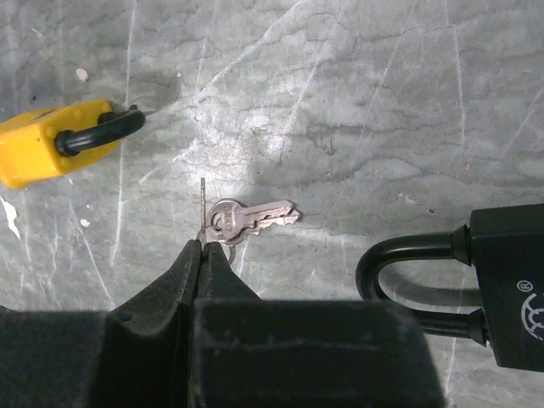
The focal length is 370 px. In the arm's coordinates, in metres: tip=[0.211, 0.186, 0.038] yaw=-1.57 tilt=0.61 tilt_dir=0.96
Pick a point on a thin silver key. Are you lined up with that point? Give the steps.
Thin silver key: pixel (203, 209)
Going straight down, the gripper lands at: (235, 218)
Error right in the picture ≈ -0.018 m
Error up in the picture ≈ -0.002 m
Picture right, in the arm's axes = (cos(yaw), sin(yaw)) = (cos(-1.57), sin(-1.57)) = (0.001, -1.000)
Picture up, in the arm's axes = (-sin(yaw), cos(yaw)) = (1.000, 0.001)
Move = error right * picture right + error up * picture up = -0.018 * (0.001, -1.000) + (-0.002) * (1.000, 0.001) = (-0.002, 0.018) m
New position = tip + move = (0.211, 0.186) + (-0.002, 0.018) = (0.209, 0.204) m
Length of the move = sqrt((-0.002)^2 + 0.018^2) = 0.018 m
Lined up (within 0.02 m)? 0.018 < 0.02, so yes
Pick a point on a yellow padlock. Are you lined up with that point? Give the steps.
Yellow padlock: pixel (44, 147)
Going straight down, the gripper lands at: (235, 218)
Error right in the picture ≈ -0.061 m
Error up in the picture ≈ 0.038 m
Picture right, in the arm's axes = (cos(yaw), sin(yaw)) = (cos(-1.57), sin(-1.57)) = (0.001, -1.000)
Picture up, in the arm's axes = (-sin(yaw), cos(yaw)) = (1.000, 0.001)
Move = error right * picture right + error up * picture up = -0.061 * (0.001, -1.000) + 0.038 * (1.000, 0.001) = (0.038, 0.061) m
New position = tip + move = (0.211, 0.186) + (0.038, 0.061) = (0.249, 0.247) m
Length of the move = sqrt(0.038^2 + 0.061^2) = 0.072 m
Lined up (within 0.02 m)? 0.072 >= 0.02, so no
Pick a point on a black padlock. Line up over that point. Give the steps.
Black padlock: pixel (524, 285)
Going straight down, the gripper lands at: (235, 218)
Error right in the picture ≈ 0.100 m
Error up in the picture ≈ 0.021 m (as if seen from straight overhead; perspective puts the point's pixel below the landing spot)
Picture right, in the arm's axes = (cos(yaw), sin(yaw)) = (cos(-1.57), sin(-1.57)) = (0.001, -1.000)
Picture up, in the arm's axes = (-sin(yaw), cos(yaw)) = (1.000, 0.001)
Move = error right * picture right + error up * picture up = 0.100 * (0.001, -1.000) + 0.021 * (1.000, 0.001) = (0.021, -0.100) m
New position = tip + move = (0.211, 0.186) + (0.021, -0.100) = (0.232, 0.086) m
Length of the move = sqrt(0.021^2 + (-0.100)^2) = 0.102 m
Lined up before the move (within 0.02 m)? 0.102 >= 0.02, so no
